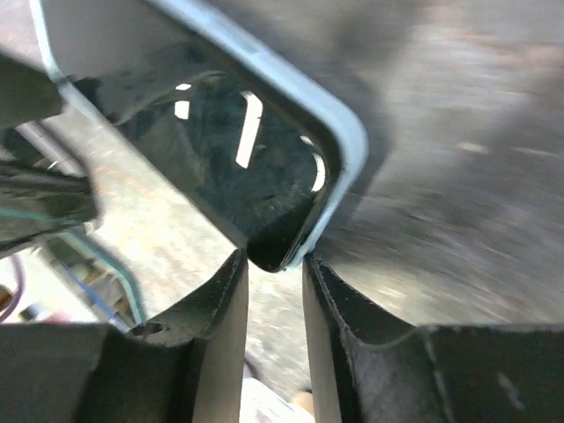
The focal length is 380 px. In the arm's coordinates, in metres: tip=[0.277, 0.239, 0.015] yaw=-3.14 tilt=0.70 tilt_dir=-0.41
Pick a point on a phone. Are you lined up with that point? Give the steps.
Phone: at (241, 129)
Where the gripper would land, going straight down: (276, 255)
Offset right in the image ≈ -0.016 m
Offset up in the image ≈ 0.048 m
Image right, in the arm's axes = (cos(yaw), sin(yaw)) = (cos(-3.14), sin(-3.14)) = (-1.000, -0.002)
Image up, in the arm's axes = (-sin(yaw), cos(yaw)) = (0.002, -1.000)
Move = offset right × image right + offset up × image up = -0.016 × (-1.000, -0.002) + 0.048 × (0.002, -1.000) = (0.016, -0.048) m
Target = tip + move = (0.277, 0.239) + (0.016, -0.048) = (0.293, 0.191) m
Distance to move = √(0.016² + (-0.048)²) = 0.051 m
Lined up (within 0.02 m)? 0.051 ≥ 0.02, so no
